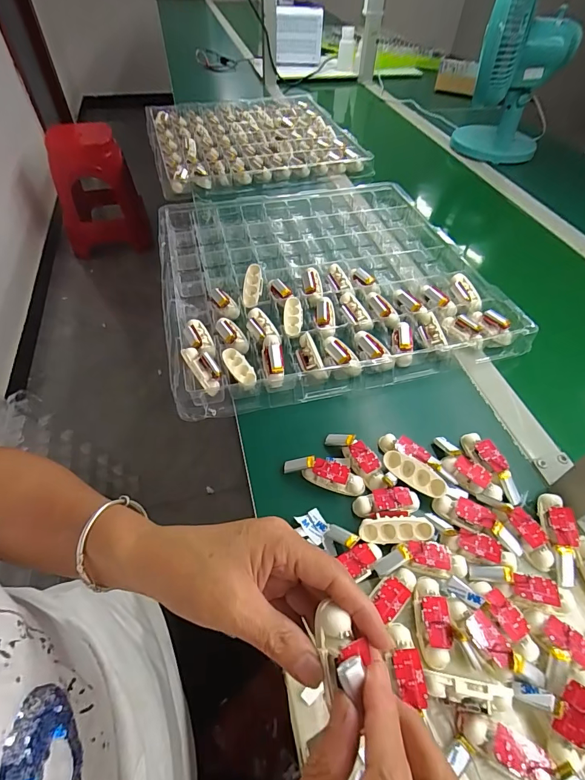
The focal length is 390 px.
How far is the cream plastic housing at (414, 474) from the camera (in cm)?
38.5
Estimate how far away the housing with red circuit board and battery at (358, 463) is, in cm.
40.7
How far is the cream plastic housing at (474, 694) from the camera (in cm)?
28.0
